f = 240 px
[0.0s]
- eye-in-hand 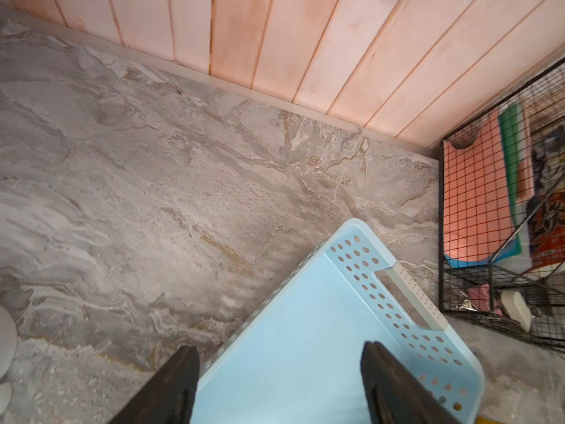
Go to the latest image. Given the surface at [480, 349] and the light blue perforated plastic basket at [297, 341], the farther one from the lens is the surface at [480, 349].
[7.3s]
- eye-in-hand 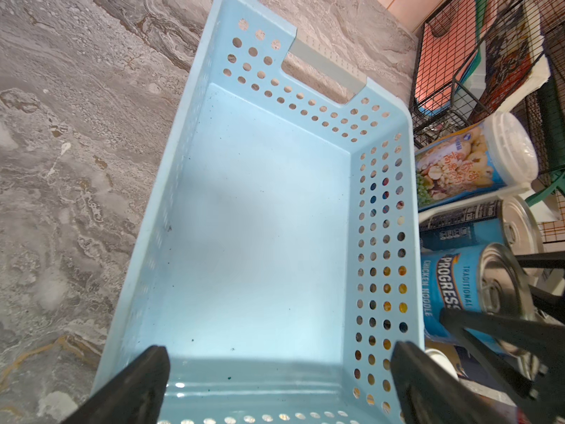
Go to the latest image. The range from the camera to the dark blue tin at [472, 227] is 0.244 m.
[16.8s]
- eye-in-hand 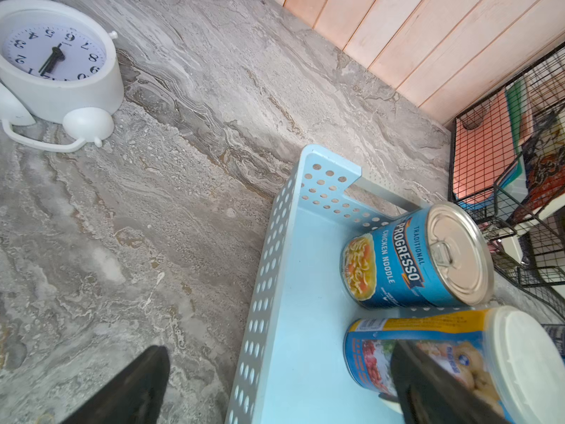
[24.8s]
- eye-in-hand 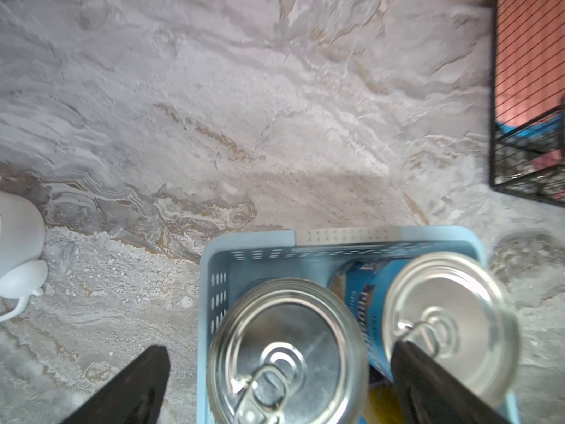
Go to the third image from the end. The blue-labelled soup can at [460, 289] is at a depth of 0.187 m.
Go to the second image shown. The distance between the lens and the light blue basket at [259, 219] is 0.230 m.
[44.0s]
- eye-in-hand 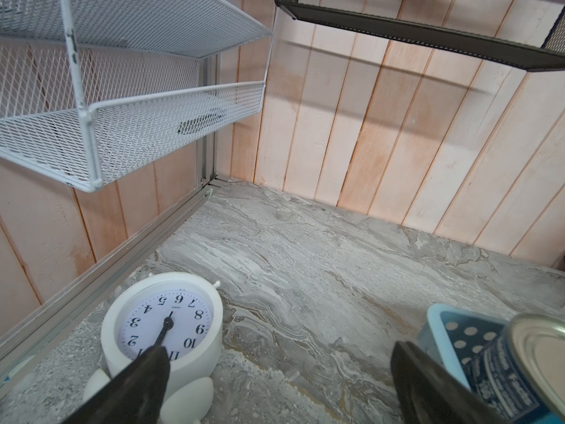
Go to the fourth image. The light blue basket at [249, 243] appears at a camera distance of 0.164 m.
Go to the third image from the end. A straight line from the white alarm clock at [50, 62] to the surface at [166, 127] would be 0.092 m long.
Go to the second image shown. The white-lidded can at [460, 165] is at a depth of 0.219 m.
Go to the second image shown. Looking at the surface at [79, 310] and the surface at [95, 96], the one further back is the surface at [95, 96].
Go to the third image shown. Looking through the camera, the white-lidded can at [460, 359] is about 0.150 m away.
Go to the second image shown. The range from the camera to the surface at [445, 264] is 0.205 m.
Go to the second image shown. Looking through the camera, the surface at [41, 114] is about 0.173 m away.
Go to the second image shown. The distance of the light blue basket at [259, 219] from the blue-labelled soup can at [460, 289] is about 0.176 m.
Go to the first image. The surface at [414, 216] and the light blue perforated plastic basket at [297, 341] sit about 0.261 m from each other.
